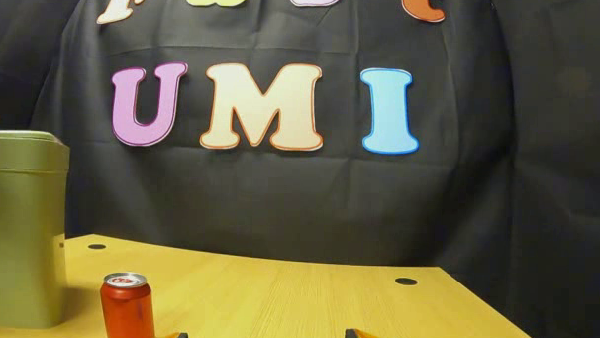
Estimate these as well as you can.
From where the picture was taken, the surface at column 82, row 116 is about 0.99 metres away.
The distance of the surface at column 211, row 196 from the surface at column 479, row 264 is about 0.81 metres.
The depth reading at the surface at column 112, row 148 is 0.95 metres.
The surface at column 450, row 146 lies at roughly 0.83 metres from the camera.
